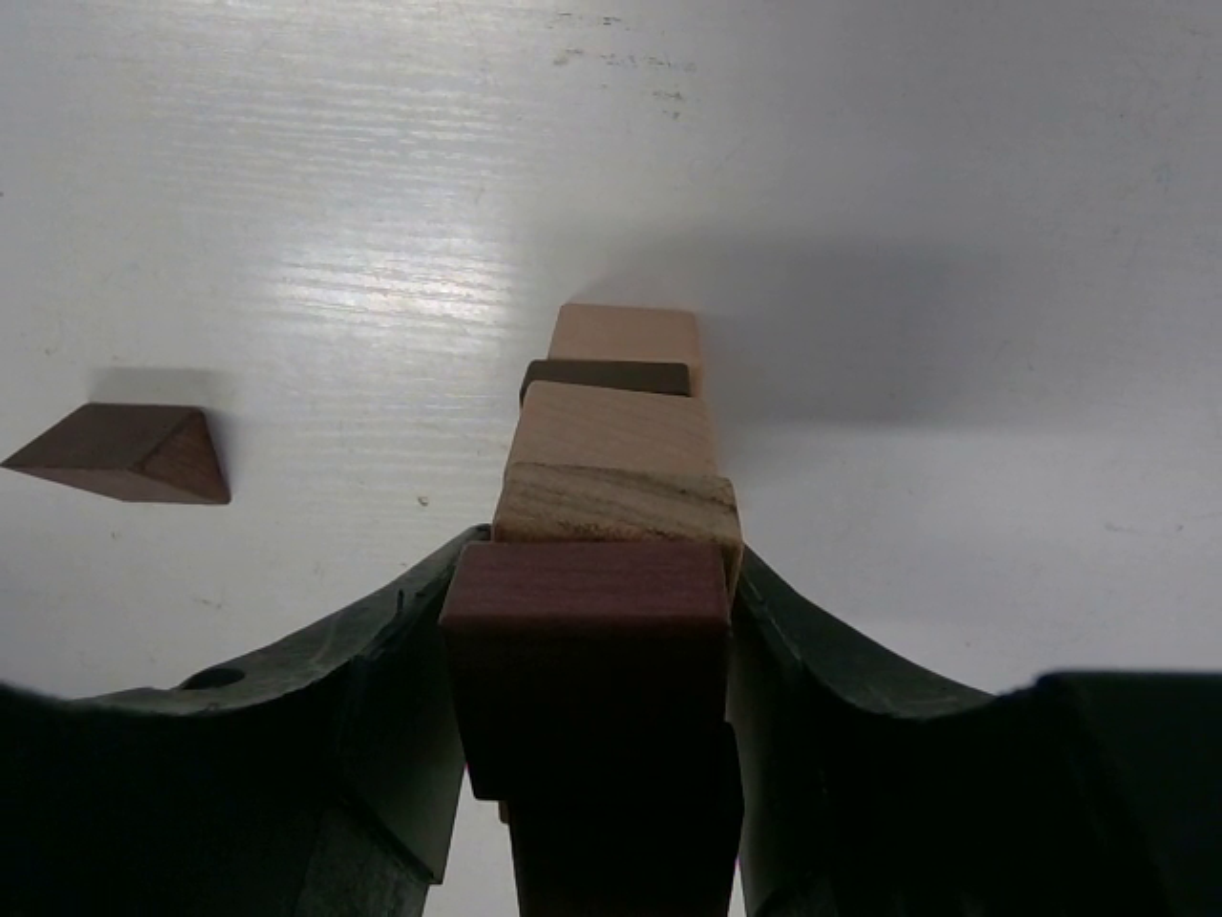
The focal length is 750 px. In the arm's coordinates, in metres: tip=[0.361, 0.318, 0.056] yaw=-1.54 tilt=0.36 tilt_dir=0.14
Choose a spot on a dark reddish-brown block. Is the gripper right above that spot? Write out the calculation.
Dark reddish-brown block: pixel (134, 453)
Spot straight below the gripper: (599, 548)
Error right in the image ~ -0.104 m
Error up in the image ~ 0.009 m
Image right, in the arm's axes = (cos(yaw), sin(yaw)) = (cos(-1.54), sin(-1.54)) = (0.031, -1.000)
Image up, in the arm's axes = (-sin(yaw), cos(yaw)) = (1.000, 0.031)
Move = error right * image right + error up * image up = -0.104 * (0.031, -1.000) + 0.009 * (1.000, 0.031) = (0.006, 0.104) m
Goal = tip + move = (0.361, 0.318) + (0.006, 0.104) = (0.367, 0.422) m
Length of the move = sqrt(0.006**2 + 0.104**2) = 0.104 m
Lined up (within 0.02 m)? 0.104 >= 0.02, so no
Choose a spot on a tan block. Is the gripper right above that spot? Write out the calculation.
Tan block: pixel (548, 501)
Spot straight below the gripper: (599, 548)
Error right in the image ~ -0.002 m
Error up in the image ~ 0.038 m
Image right, in the arm's axes = (cos(yaw), sin(yaw)) = (cos(-1.54), sin(-1.54)) = (0.031, -1.000)
Image up, in the arm's axes = (-sin(yaw), cos(yaw)) = (1.000, 0.031)
Move = error right * image right + error up * image up = -0.002 * (0.031, -1.000) + 0.038 * (1.000, 0.031) = (0.038, 0.003) m
Goal = tip + move = (0.361, 0.318) + (0.038, 0.003) = (0.399, 0.321) m
Length of the move = sqrt(0.038**2 + 0.003**2) = 0.038 m
Lined up (within 0.02 m)? 0.038 >= 0.02, so no
